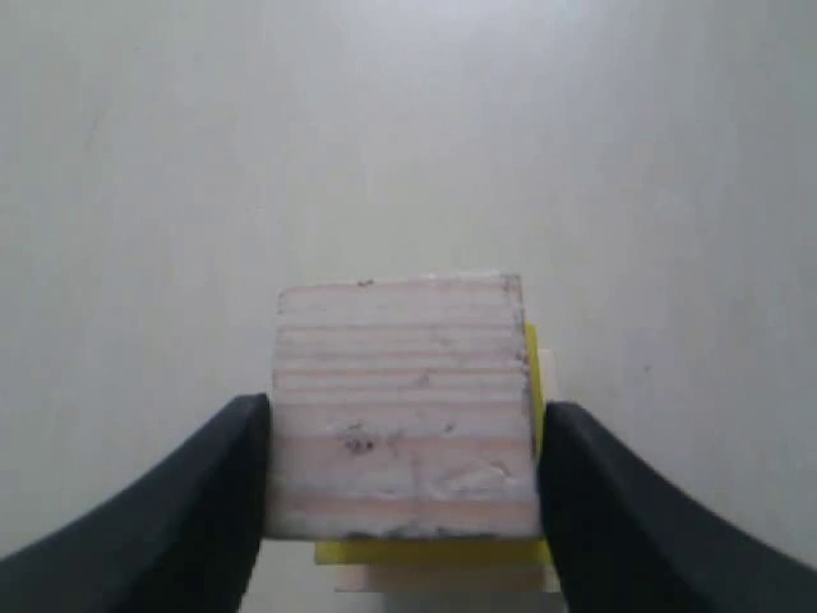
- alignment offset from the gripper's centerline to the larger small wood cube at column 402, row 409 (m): 0.00 to the left / 0.01 up
